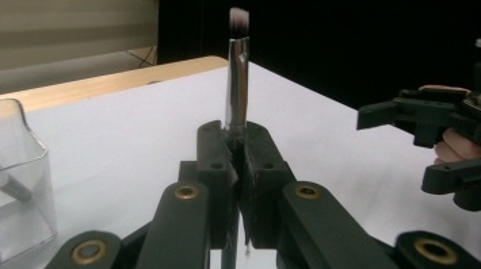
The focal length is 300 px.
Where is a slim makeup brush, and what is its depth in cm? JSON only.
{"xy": [239, 49], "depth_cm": 8.5}
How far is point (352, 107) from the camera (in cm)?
103.5
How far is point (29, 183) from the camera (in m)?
0.20
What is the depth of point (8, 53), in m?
1.32
